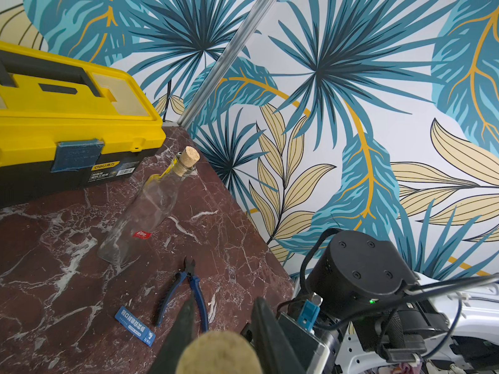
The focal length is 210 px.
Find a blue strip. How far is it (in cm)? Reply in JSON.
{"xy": [135, 326], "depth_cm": 36.8}
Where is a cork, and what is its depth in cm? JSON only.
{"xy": [219, 353], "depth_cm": 6.5}
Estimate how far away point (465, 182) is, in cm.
51.7
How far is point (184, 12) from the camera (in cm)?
52.4
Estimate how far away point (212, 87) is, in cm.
79.7
